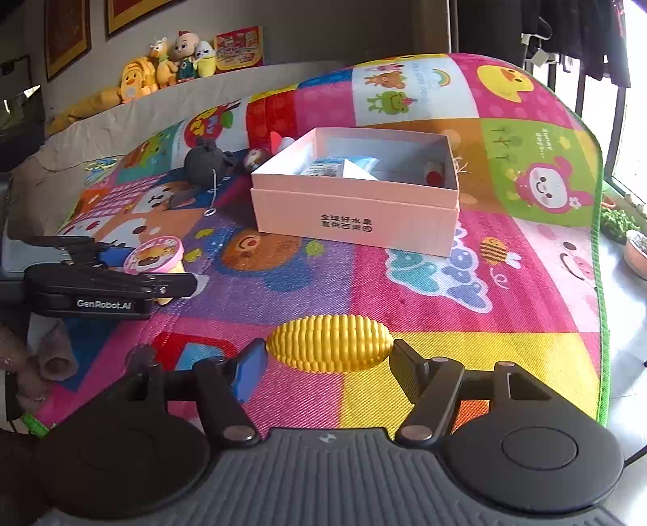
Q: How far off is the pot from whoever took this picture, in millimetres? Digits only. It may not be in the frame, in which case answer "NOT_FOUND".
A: 222
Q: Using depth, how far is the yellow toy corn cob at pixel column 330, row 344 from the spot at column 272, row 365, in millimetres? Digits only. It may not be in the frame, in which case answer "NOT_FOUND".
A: 79
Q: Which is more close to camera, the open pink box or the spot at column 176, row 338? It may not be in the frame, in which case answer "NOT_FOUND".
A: spot at column 176, row 338
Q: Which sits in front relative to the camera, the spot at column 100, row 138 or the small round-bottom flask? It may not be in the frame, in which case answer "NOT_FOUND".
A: NOT_FOUND
